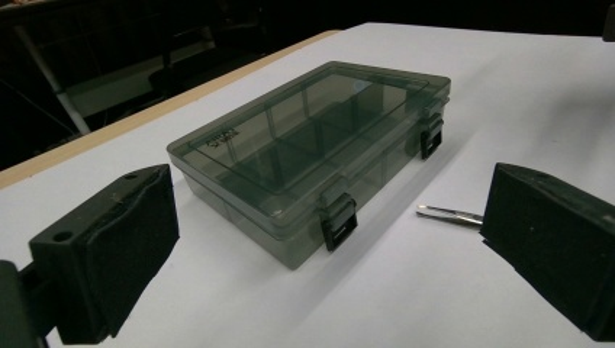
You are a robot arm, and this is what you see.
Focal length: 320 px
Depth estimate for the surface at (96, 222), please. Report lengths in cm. 6.3 cm
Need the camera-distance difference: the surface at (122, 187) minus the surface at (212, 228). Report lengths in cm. -15.4 cm
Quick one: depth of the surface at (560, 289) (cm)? 6.8 cm
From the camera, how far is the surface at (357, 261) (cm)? 19.1 cm
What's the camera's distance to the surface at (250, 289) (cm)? 18.6 cm
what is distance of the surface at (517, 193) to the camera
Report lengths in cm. 7.7 cm
